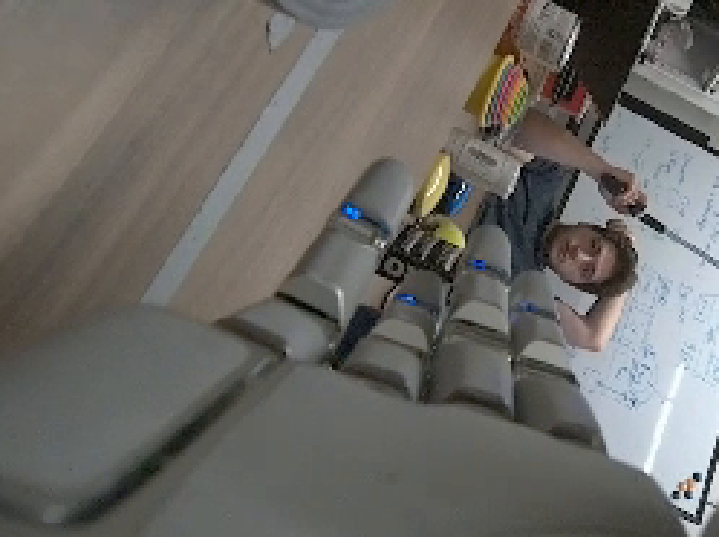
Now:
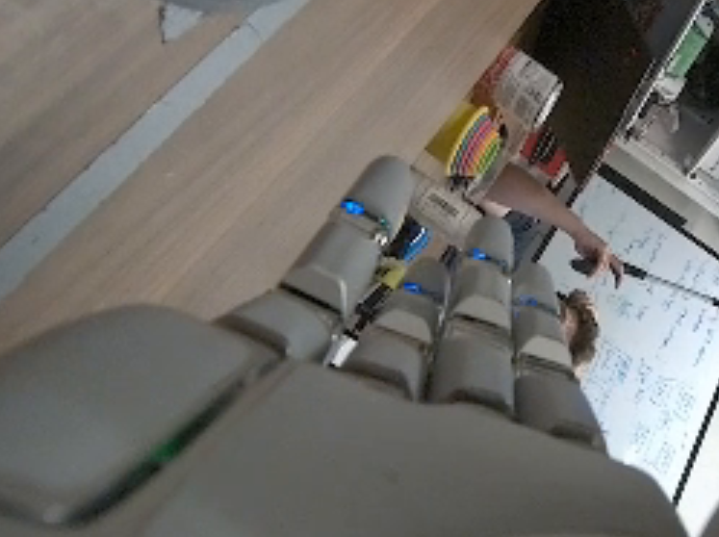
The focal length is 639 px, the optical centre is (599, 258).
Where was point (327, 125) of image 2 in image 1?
[389, 99]
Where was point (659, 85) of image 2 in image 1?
[669, 2]
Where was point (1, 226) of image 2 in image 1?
[174, 228]
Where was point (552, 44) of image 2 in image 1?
out of view
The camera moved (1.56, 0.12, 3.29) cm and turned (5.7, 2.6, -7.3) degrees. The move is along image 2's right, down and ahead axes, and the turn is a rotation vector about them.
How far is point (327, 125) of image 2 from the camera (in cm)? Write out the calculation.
In image 1: (389, 99)
Lens distortion: small, but non-square pixels can throw off triangulation
Depth ≈ 34.5 cm
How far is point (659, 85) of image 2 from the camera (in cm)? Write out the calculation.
In image 1: (669, 2)
Lens distortion: small, but non-square pixels can throw off triangulation
Depth ≈ 216.9 cm
